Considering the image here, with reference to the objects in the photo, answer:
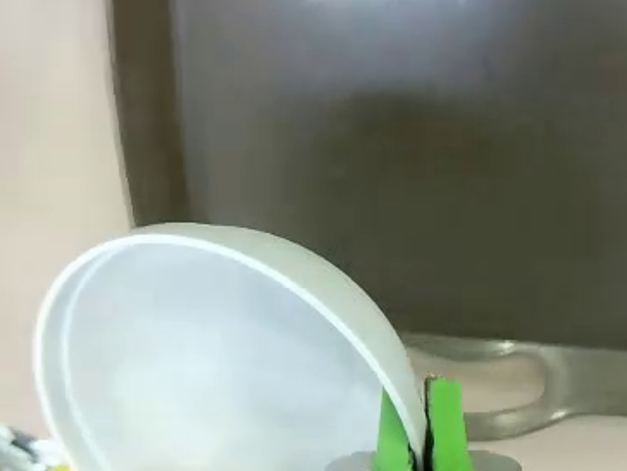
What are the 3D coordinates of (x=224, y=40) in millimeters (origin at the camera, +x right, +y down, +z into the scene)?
(-38, -78, 245)

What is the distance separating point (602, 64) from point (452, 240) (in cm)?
9.5

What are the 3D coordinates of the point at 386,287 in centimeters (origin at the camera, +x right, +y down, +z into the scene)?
(3.2, 2.3, 27.7)

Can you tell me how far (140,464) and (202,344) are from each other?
0.049 m

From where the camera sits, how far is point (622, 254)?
0.782 ft

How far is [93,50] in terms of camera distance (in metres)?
0.269

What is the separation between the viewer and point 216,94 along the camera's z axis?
10.12 inches

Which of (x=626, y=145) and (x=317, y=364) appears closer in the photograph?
(x=317, y=364)

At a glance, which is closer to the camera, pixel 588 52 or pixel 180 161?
pixel 588 52

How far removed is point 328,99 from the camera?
245mm

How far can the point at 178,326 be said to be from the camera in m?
0.170

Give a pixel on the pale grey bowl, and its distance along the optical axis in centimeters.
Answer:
[202, 371], 17.7 centimeters

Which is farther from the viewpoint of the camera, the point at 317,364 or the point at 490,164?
the point at 490,164

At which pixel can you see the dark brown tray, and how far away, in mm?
[493, 128], 231 mm

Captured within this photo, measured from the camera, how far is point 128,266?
15.9 centimetres

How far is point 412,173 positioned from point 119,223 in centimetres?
15.2

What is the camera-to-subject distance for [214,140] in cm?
26.7

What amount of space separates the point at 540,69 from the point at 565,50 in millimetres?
12

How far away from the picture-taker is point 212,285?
162mm
